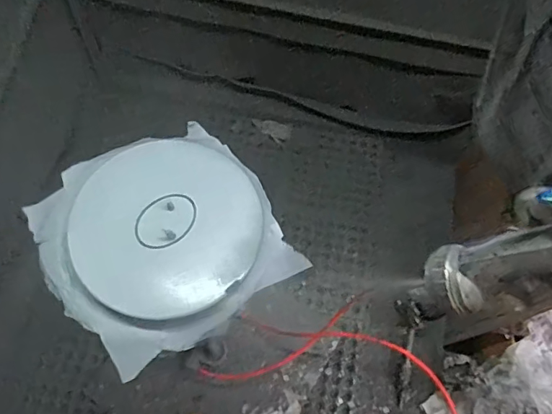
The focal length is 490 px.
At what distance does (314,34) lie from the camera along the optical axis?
1.202 metres

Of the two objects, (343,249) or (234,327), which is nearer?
(234,327)

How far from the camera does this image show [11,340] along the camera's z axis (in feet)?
4.279

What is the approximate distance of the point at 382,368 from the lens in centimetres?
136.9

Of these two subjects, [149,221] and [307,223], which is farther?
[307,223]

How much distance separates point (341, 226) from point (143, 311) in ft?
3.724

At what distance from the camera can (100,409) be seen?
129.3 cm

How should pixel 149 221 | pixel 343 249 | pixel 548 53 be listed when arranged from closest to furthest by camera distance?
1. pixel 548 53
2. pixel 149 221
3. pixel 343 249

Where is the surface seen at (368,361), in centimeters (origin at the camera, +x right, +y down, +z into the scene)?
(26.1, 43.7, 137.6)

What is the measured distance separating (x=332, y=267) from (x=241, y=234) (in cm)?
106.0

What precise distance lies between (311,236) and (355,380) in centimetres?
42.7

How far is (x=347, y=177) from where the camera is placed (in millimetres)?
1532

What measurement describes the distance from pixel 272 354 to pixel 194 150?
100.0 centimetres

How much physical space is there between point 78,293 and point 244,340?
3.145ft

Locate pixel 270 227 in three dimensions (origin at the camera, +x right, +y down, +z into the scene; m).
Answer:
(-0.005, 0.020, 0.482)

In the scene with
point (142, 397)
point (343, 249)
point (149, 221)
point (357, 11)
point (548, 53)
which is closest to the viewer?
point (548, 53)

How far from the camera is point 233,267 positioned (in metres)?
0.431

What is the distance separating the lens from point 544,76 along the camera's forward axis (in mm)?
176

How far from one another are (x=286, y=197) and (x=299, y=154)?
0.150m

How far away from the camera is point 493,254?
203 millimetres

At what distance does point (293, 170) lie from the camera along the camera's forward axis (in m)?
1.542

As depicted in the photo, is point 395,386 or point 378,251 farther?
point 378,251

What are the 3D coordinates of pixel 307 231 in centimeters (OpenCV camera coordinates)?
(9.5, 7.6, 148.5)
